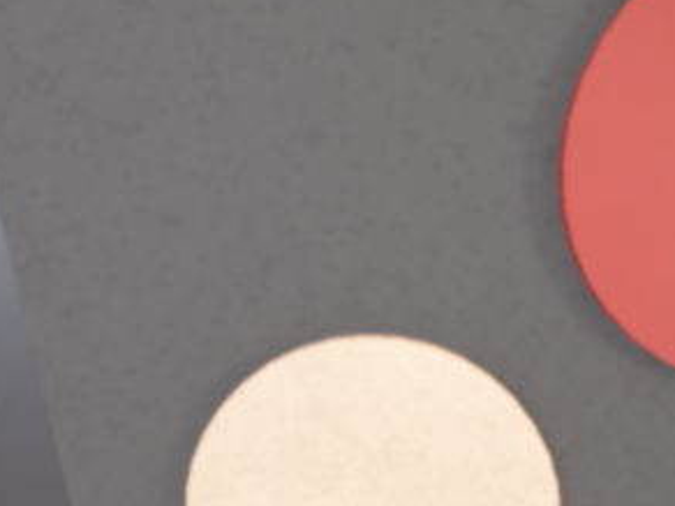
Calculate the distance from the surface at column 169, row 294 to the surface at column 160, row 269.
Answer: approx. 0.6 centimeters
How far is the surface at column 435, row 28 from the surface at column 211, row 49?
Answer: approx. 4.8 centimeters
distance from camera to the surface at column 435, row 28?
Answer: approx. 13.5 centimeters
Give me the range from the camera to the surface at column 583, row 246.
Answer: approx. 13.1 centimeters
